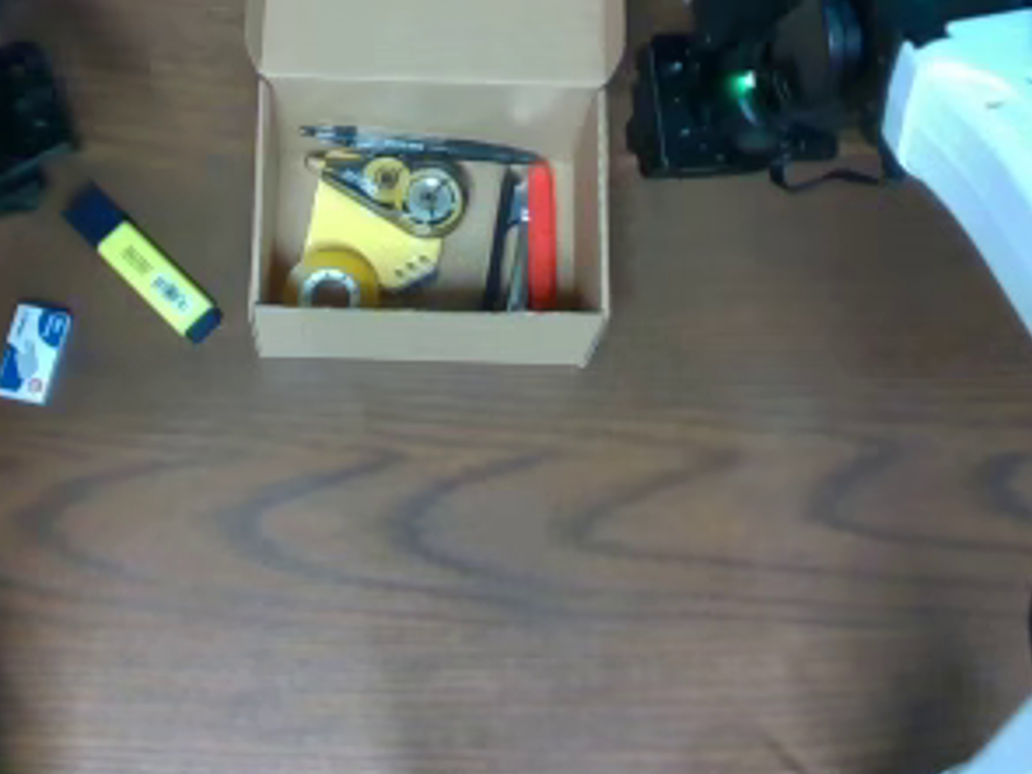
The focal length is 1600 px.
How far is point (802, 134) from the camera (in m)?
0.721
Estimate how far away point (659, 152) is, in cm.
74.6
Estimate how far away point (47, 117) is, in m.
0.773
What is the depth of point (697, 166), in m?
0.753
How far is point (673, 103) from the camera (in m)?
0.748
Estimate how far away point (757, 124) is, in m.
0.727
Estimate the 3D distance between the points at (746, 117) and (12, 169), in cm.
34.7
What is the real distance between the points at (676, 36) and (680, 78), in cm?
2.0
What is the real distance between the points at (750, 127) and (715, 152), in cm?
2.7
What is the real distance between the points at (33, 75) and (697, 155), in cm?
32.3
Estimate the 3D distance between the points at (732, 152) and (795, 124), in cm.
5.3
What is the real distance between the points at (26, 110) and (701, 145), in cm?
32.4
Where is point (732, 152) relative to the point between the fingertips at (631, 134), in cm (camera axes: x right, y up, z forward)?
3.3, -1.7, -9.6
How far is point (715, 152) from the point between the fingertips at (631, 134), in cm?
10.4
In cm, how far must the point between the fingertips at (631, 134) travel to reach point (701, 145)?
10.5
